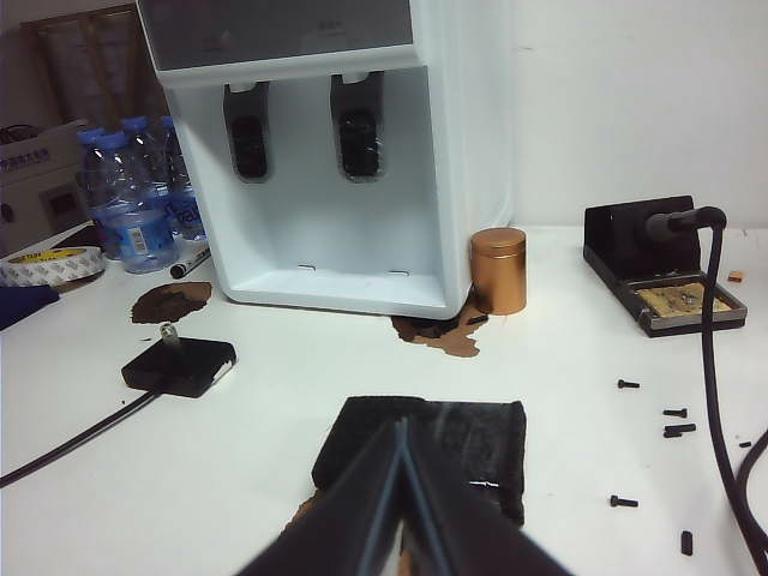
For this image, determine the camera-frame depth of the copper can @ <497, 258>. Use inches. around 17.8 in
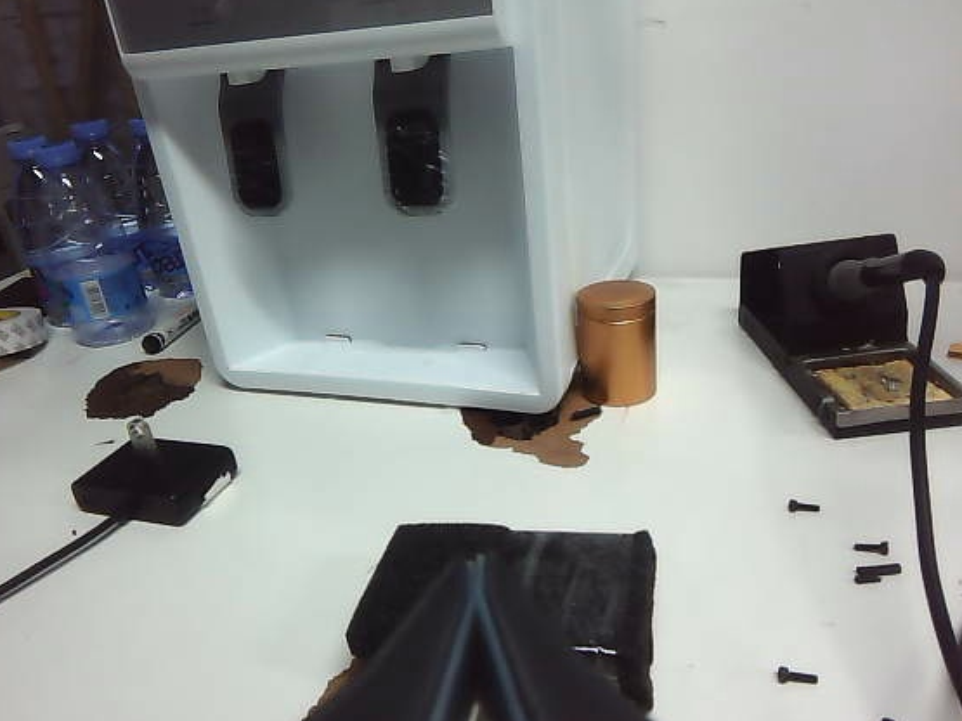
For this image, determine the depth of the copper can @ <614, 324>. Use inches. around 17.8 in
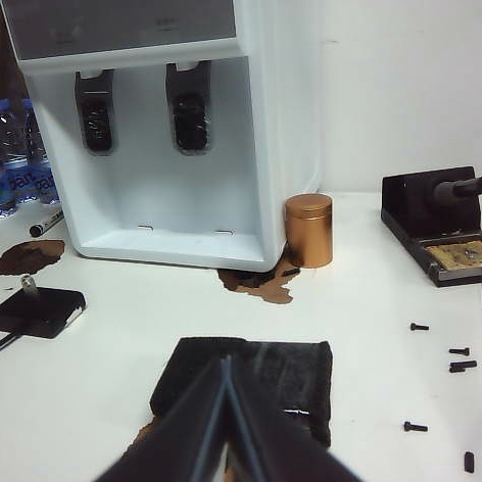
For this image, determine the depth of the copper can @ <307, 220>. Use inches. around 17.8 in
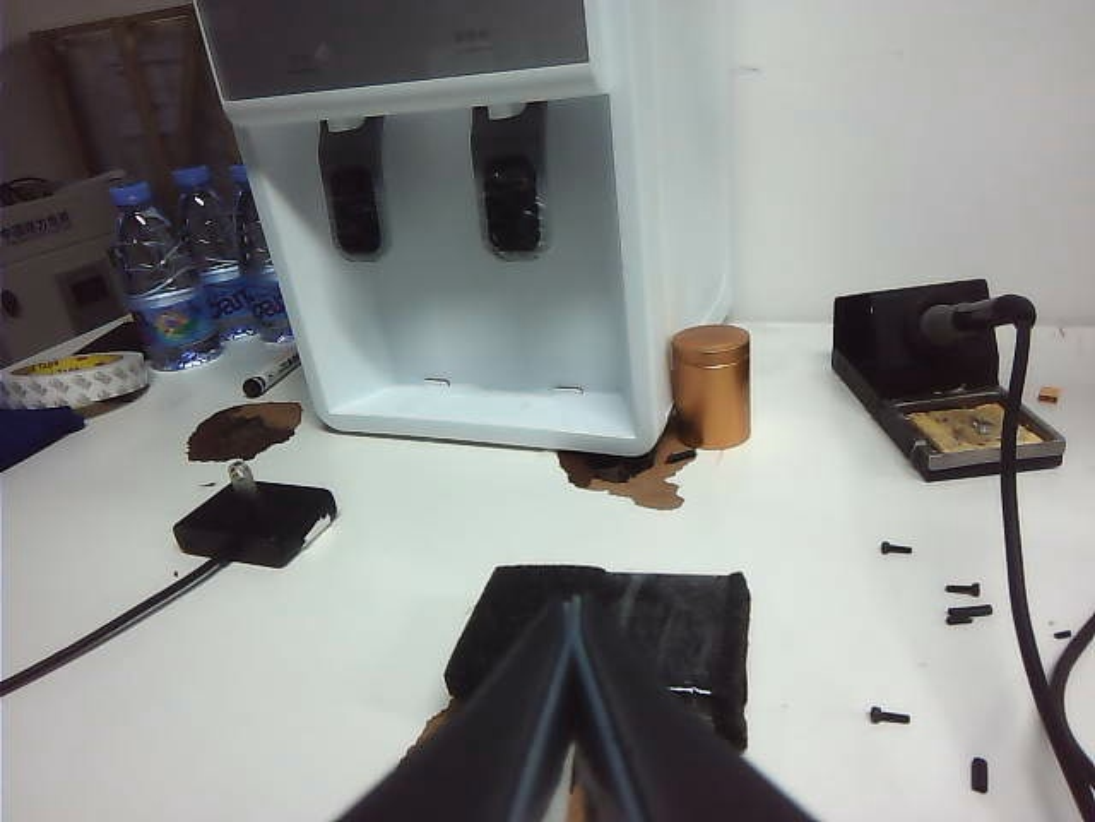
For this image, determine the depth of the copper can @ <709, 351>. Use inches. around 17.7 in
